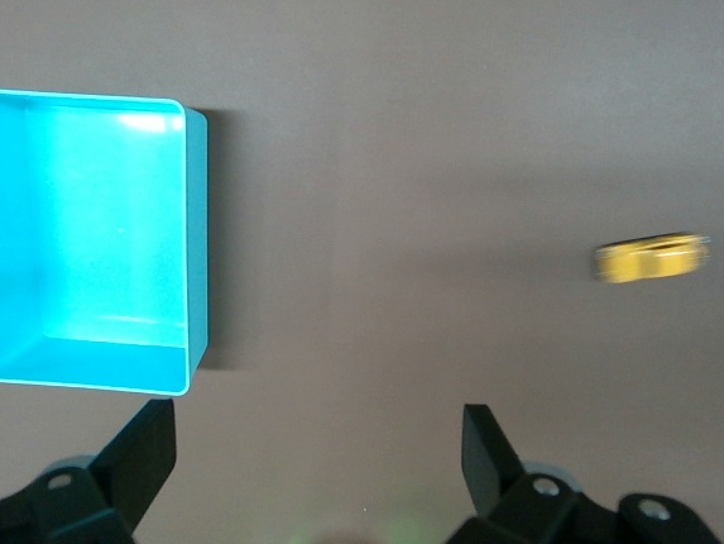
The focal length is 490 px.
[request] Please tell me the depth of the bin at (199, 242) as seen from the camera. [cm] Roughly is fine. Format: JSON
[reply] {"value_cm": 58}
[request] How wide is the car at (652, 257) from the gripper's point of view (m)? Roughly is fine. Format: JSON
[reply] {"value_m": 0.05}
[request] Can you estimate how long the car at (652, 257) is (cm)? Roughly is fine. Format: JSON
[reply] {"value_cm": 14}
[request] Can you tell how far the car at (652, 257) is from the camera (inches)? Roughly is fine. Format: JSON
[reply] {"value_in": 23}
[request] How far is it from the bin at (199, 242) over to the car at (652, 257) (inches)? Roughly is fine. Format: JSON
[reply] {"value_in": 21}
